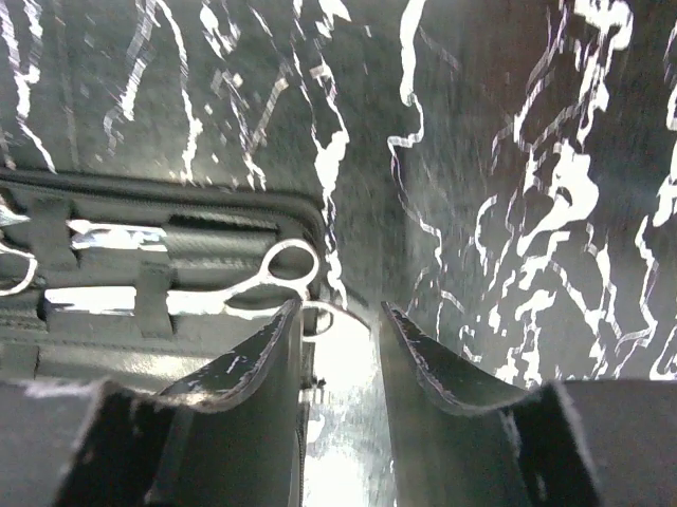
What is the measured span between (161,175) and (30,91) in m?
0.070

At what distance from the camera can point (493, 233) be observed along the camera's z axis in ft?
0.714

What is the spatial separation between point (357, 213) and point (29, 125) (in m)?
0.165

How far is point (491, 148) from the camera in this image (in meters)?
0.206

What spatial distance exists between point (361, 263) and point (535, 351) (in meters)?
0.114

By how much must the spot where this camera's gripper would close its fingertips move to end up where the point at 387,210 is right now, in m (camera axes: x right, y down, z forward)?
(0.025, -0.044, 0.064)

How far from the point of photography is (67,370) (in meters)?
0.225

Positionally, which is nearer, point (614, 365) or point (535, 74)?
point (535, 74)

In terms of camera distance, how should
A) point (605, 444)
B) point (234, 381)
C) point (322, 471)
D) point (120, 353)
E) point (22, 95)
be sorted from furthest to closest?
point (322, 471) > point (120, 353) > point (22, 95) > point (234, 381) > point (605, 444)

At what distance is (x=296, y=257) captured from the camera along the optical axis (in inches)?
8.34

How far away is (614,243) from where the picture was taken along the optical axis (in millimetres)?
221

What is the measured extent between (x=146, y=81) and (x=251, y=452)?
7.48 inches

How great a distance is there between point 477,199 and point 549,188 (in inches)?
1.48

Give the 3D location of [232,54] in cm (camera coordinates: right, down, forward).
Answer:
(-5.2, -9.5, 19.2)

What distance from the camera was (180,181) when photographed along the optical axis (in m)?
0.207

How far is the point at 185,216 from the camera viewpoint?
20.2cm

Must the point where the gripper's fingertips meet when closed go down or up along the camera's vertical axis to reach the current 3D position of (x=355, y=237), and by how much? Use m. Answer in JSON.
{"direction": "up", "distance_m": 0.030}

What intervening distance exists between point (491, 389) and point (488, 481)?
0.100ft

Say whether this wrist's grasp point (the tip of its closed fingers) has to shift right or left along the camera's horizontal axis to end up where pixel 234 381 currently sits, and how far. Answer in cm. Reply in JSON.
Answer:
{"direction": "left", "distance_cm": 1.9}

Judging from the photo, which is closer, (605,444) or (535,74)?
(605,444)

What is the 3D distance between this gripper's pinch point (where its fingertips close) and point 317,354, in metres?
0.093

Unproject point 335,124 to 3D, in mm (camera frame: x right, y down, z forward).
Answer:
(-3, -65, 202)

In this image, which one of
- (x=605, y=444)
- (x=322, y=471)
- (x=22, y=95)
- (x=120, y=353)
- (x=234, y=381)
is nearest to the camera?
(x=605, y=444)

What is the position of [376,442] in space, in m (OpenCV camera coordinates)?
(0.020, 0.112, 0.250)

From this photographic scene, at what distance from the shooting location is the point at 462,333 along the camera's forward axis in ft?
0.762

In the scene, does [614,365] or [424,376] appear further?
[614,365]

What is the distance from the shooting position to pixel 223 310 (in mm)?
214
